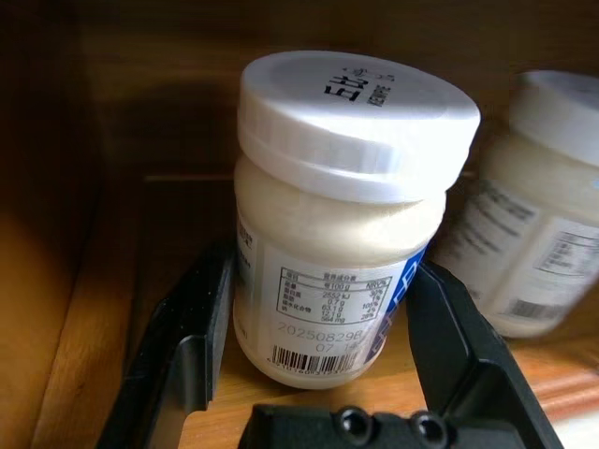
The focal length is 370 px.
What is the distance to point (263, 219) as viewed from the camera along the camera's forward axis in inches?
2.96

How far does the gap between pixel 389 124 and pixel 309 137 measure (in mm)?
14

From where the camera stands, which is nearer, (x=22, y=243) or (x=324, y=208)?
(x=324, y=208)

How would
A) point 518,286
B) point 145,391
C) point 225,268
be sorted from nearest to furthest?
point 145,391
point 225,268
point 518,286

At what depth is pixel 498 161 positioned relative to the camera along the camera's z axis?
11.7 centimetres

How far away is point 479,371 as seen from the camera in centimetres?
6.9

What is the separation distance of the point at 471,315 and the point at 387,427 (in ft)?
0.102

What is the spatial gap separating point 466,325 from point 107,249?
147 millimetres

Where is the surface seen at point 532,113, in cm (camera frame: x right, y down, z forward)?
(6.7, -3.2, 10.5)

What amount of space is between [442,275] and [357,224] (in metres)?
0.032

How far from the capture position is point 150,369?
6.2 centimetres

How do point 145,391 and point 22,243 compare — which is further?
point 22,243

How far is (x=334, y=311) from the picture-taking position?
8.4 cm

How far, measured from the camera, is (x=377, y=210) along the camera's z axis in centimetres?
6.9

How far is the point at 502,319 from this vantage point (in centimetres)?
13.3

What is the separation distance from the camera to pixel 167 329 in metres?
0.068

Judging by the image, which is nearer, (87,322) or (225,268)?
(225,268)

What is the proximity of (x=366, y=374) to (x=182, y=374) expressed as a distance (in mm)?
71

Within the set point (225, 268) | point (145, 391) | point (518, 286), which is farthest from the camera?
point (518, 286)

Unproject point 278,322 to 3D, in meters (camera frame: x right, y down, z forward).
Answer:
(-0.005, 0.023, 0.090)

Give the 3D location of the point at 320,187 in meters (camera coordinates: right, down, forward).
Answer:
(0.004, -0.007, 0.065)

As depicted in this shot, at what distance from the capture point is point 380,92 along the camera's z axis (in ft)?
0.250
